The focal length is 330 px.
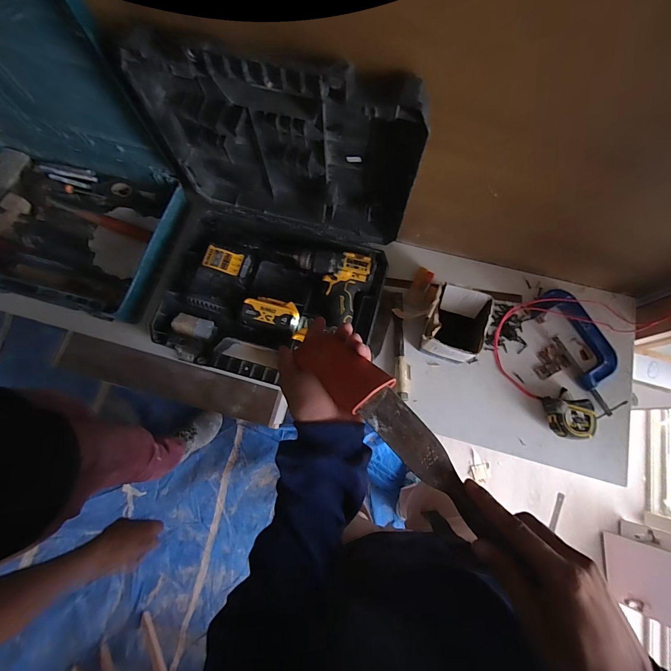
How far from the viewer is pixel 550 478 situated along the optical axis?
1396 mm

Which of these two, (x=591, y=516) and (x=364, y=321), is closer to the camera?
(x=364, y=321)

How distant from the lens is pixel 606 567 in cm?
131.5

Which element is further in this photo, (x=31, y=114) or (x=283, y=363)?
(x=31, y=114)

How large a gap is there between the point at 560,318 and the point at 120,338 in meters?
0.986

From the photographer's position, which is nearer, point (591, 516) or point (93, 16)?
point (93, 16)

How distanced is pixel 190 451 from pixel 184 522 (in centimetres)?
29.4

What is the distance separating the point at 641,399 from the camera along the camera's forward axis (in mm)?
1265

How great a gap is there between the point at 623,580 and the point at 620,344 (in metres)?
1.163

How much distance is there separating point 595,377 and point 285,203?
742 mm

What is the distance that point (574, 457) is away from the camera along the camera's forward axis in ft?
2.117

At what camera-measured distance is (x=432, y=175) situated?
22.56 inches

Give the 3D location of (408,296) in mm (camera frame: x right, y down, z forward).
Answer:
(164, -88, 745)

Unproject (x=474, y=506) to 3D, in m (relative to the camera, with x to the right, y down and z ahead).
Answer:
(0.117, 0.144, 0.279)

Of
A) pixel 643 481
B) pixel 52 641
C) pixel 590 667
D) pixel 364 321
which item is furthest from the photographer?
pixel 643 481

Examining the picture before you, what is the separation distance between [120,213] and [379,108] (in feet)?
2.219

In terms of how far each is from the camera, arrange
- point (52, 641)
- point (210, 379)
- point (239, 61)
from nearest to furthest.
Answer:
point (239, 61)
point (210, 379)
point (52, 641)

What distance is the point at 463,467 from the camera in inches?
54.22

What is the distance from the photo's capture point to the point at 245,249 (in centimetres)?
72.8

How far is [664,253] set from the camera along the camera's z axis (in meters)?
0.641

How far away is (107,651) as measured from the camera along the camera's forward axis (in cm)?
125.1

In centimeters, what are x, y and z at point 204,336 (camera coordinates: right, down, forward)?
(-27.0, 0.1, 68.1)

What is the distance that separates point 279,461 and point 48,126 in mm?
920
